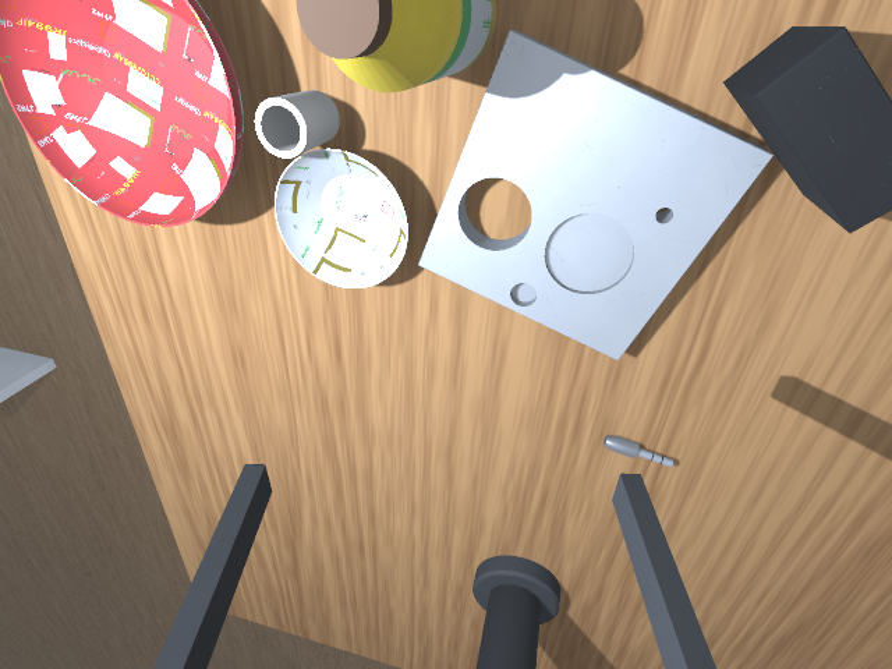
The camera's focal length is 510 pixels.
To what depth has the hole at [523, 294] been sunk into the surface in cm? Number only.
0.7

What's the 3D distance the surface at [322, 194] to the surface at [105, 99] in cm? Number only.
16.6

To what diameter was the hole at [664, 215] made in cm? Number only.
1.0

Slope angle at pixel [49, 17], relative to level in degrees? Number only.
49

